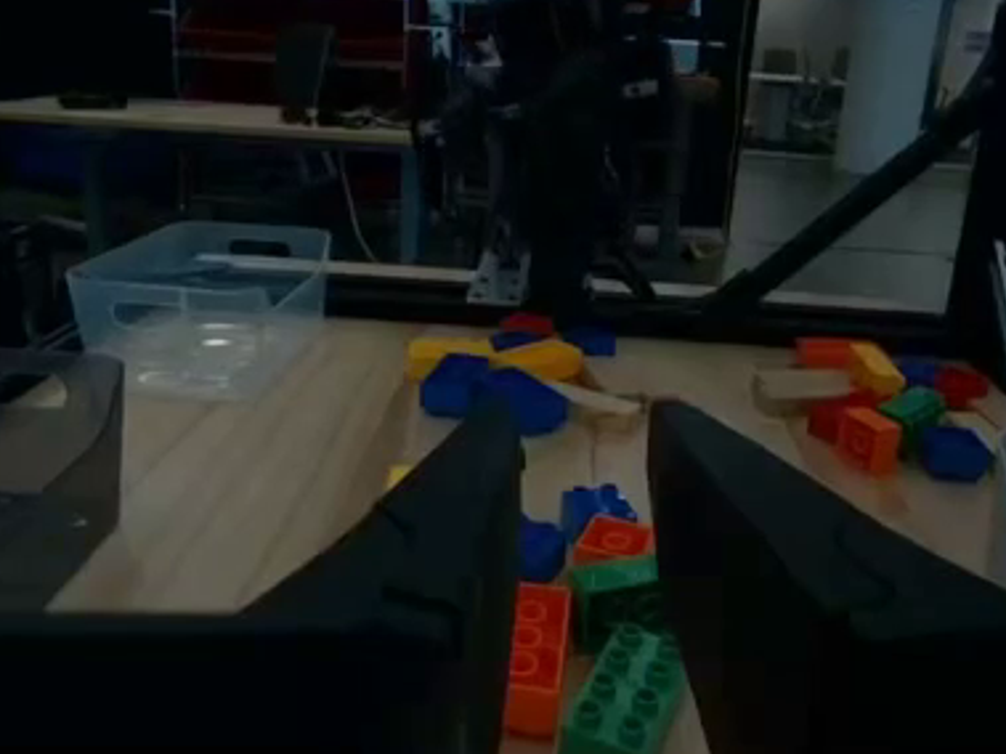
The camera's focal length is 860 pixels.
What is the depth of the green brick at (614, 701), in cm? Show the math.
True span ≈ 3.3 cm
Edge pixels: (583, 690), (670, 723)
Span in the image = sqrt((670 - 583)^2 + (723 - 690)^2) = 93 px
Depth = focal length * true span / span in the image = 860 * 3.3 / 93 = 30.5 cm
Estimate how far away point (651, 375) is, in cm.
68.5
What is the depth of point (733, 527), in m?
0.08
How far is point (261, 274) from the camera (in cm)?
72.6
